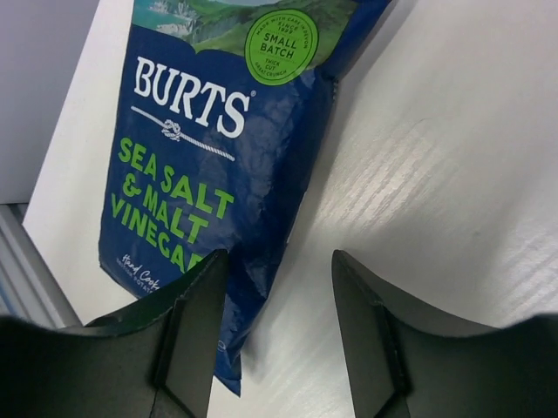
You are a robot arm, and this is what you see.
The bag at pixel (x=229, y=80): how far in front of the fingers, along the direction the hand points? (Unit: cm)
~5.0 cm

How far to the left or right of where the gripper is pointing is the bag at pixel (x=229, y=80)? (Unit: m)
left: 0.020 m

